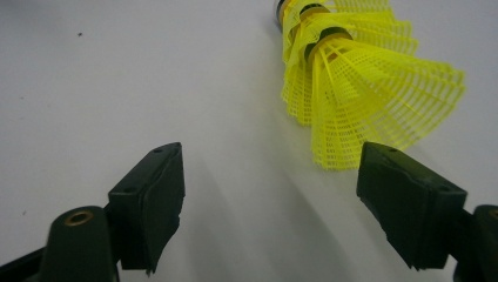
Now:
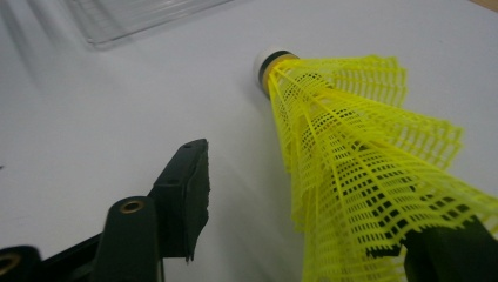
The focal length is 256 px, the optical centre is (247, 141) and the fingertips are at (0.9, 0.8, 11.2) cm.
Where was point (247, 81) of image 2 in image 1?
[268, 13]
